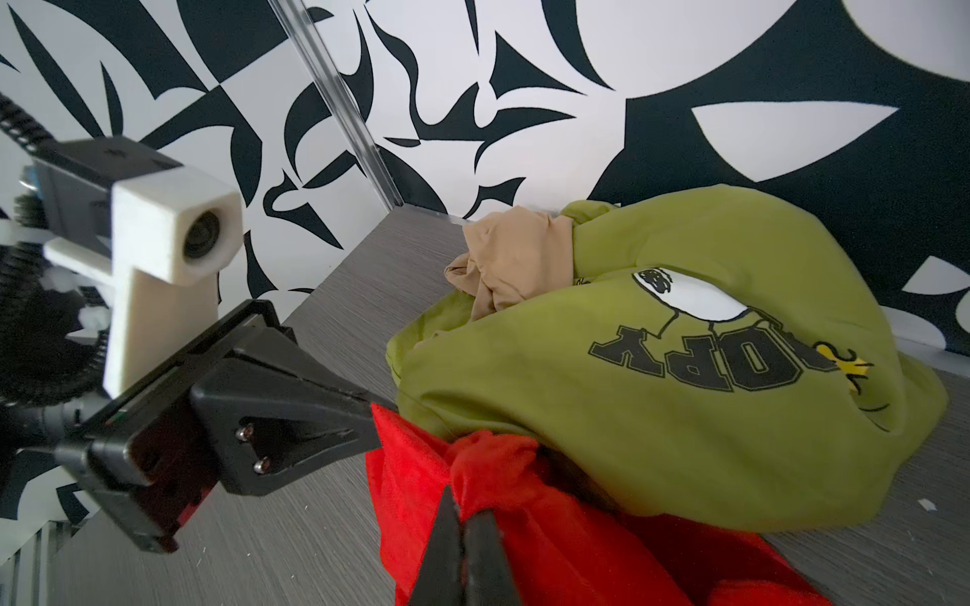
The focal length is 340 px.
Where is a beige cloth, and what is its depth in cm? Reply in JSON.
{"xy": [509, 263], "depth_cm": 37.8}
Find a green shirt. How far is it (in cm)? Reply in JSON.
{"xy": [682, 446], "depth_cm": 18.6}
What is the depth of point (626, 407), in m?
0.201
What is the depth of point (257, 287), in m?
0.616
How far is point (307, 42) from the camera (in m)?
0.535
